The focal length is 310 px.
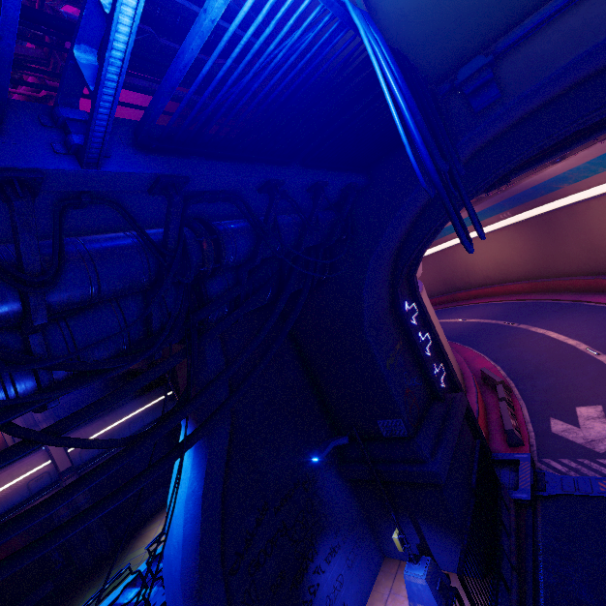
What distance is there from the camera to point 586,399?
1501cm

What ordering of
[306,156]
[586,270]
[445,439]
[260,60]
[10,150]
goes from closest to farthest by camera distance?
[10,150] → [260,60] → [306,156] → [445,439] → [586,270]

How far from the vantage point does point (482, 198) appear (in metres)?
30.4

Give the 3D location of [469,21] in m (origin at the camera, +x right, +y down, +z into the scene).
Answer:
(3.11, -5.27, 5.82)

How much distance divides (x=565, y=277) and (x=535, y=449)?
2308cm

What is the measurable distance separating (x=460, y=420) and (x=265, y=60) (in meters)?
12.1

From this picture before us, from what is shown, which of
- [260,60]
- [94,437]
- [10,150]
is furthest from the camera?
[94,437]

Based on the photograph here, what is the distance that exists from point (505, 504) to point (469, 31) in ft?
44.3

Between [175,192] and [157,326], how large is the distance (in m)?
2.29

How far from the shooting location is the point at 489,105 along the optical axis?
6505mm

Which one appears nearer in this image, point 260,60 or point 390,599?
point 260,60

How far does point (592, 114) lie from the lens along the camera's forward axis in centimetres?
749

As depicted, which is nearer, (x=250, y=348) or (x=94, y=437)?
(x=250, y=348)

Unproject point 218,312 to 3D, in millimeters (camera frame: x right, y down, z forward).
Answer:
(-1751, 191, 6376)

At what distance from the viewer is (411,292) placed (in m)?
13.3

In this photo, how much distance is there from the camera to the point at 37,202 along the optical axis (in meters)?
3.21

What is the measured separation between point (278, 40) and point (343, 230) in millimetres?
6175

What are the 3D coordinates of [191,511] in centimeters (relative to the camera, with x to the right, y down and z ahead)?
(-261, 485, 719)

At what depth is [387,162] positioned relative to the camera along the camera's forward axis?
7955 millimetres

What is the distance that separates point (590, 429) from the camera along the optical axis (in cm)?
1321

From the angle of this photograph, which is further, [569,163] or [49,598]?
[569,163]

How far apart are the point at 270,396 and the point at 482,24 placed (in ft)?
33.5

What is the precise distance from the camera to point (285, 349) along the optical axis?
11.1 metres
